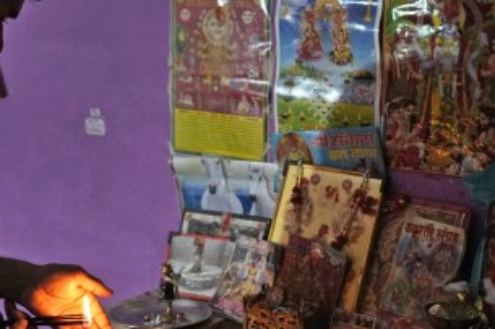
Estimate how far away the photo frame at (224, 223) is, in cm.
236.3
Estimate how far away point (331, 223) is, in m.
2.14
